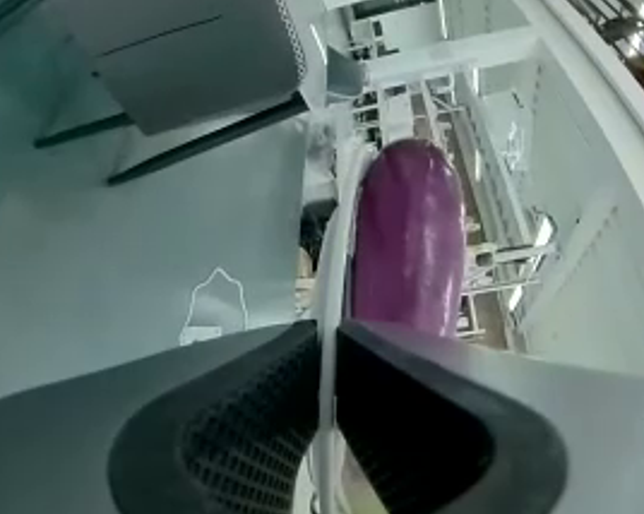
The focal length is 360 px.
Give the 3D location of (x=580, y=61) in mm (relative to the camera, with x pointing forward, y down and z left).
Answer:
(2477, -1569, -2315)

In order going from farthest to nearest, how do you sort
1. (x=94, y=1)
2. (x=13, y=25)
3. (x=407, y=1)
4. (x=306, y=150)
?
1. (x=407, y=1)
2. (x=306, y=150)
3. (x=13, y=25)
4. (x=94, y=1)

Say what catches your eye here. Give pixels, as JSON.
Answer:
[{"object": "eggplant", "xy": [407, 241]}, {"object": "plate", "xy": [325, 327]}]

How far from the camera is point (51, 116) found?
0.859 meters

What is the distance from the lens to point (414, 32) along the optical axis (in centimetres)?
558.1

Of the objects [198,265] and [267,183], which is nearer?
[198,265]

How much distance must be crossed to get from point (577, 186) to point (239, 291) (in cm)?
357.0

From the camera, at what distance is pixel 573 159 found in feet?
10.851

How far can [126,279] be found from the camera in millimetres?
1162

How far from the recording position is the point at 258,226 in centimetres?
217.1

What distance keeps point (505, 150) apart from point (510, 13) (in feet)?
7.367

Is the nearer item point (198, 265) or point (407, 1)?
point (198, 265)

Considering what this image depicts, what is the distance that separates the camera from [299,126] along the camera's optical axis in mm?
3174

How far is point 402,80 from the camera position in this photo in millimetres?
3189

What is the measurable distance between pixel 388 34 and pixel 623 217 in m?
5.102

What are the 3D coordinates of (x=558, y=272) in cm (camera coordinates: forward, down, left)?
(420.0, 33.0, -291.7)

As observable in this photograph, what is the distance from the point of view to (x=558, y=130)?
346.6 centimetres

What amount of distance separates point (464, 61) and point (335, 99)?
2752mm
